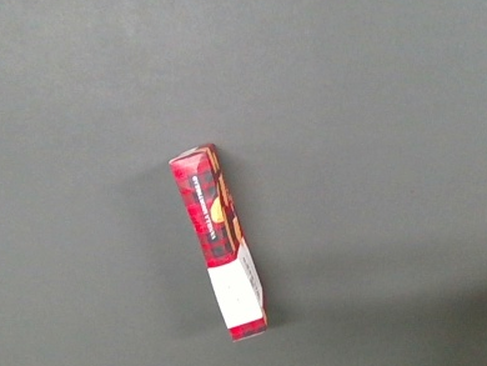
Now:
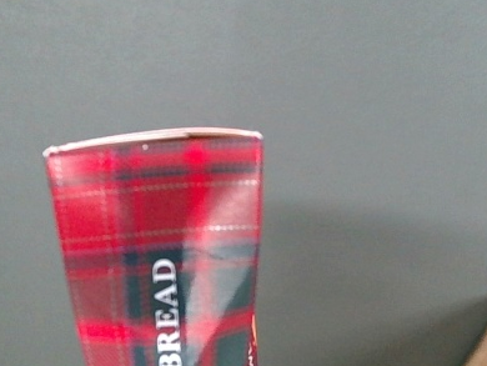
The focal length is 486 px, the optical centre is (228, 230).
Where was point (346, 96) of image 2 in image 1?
[410, 83]
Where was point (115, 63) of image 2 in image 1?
[227, 97]
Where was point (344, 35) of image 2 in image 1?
[399, 37]
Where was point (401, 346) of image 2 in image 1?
out of view
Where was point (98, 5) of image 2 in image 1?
[208, 58]
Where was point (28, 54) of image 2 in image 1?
[161, 105]
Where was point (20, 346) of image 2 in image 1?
[183, 336]
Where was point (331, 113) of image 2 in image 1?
[401, 99]
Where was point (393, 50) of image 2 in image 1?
[442, 39]
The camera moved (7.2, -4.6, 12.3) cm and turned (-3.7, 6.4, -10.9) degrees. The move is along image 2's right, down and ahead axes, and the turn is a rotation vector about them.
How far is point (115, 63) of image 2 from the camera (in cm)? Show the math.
Same point in image 1: (227, 97)
Lens distortion: small
Without the rotation = (227, 97) rotated by (3.7, -6.4, 10.9) degrees = (201, 59)
Disparity in x = 201 − 115 = 86 px
Pixels from centre = 201 − 228 = -27 px
Depth = (focal length × move right − pixels from centre × move ahead) / disparity = (486 × 7.2 − (-27) × 12.3) / 86 = (3499.2 − (-332.1)) / 86 = 3831.3 / 86 = 44.6 cm
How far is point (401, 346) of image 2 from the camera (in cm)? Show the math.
Same point in image 1: out of view, so can't triangulate
Estimated depth ≈ 54.8 cm
